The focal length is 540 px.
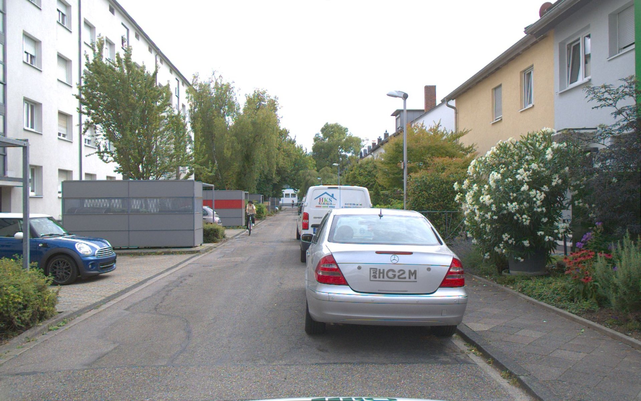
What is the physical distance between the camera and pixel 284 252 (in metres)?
16.6

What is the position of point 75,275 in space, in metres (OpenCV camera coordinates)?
(-5.22, 1.56, 11.24)

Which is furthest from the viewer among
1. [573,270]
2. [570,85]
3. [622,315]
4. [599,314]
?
[570,85]

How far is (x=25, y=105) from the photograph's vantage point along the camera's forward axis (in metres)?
24.2

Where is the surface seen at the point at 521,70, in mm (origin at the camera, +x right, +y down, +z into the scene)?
(6298, -3879, 17357)

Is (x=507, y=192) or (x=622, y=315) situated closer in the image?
(x=622, y=315)

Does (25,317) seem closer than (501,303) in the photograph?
Yes

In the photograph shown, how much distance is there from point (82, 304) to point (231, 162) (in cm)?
4441

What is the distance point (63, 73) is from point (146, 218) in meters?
13.8

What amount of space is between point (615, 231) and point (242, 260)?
957 cm

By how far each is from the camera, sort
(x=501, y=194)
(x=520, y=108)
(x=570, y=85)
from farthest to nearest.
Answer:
1. (x=520, y=108)
2. (x=570, y=85)
3. (x=501, y=194)

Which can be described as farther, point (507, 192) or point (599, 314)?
point (507, 192)

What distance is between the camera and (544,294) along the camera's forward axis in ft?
25.8

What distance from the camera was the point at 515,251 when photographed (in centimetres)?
927

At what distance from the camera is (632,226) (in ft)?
24.6

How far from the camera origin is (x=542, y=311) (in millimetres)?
7208

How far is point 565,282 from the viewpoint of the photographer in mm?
7831

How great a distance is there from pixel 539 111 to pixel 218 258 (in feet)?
33.9

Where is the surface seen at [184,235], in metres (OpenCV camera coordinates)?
(-4.93, 1.26, 18.78)

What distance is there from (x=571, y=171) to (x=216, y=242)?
16.1 metres

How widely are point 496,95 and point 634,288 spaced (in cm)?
1490

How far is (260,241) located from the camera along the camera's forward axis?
71.9 feet

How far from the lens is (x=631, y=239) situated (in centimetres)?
647
